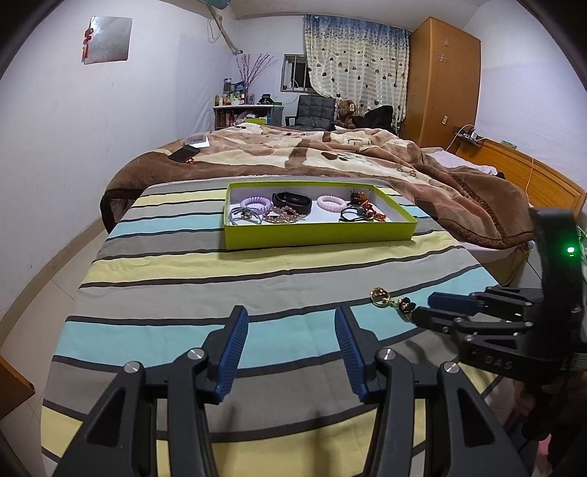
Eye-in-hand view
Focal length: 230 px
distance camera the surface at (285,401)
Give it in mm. 131 mm.
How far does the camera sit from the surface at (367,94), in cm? 208.1 cm.
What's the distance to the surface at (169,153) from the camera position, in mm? 779 mm.
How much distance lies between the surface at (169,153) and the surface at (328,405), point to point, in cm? 98.5 cm.
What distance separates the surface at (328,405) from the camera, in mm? 129 mm.
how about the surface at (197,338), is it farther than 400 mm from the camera No.
